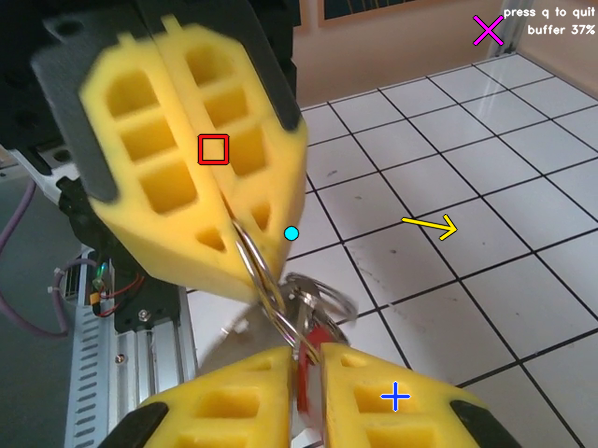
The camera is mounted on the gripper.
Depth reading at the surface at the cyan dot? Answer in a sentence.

The camera is separated from the surface at the cyan dot by 8.9 cm.

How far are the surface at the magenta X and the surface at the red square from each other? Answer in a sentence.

The distance separating the surface at the magenta X and the surface at the red square is roughly 88.4 cm.

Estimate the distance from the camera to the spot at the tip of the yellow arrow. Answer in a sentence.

The estimated depth of the spot at the tip of the yellow arrow from the camera is 46.1 cm.

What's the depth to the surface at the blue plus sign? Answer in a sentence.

The depth of the surface at the blue plus sign is 7.1 cm.

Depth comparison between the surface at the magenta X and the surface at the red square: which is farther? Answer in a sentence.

From the camera's viewpoint, the farther of the surface at the magenta X and the surface at the red square is the surface at the magenta X.

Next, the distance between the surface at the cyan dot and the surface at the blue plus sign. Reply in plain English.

Straight-line distance, the surface at the cyan dot to the surface at the blue plus sign: 4.1 cm.

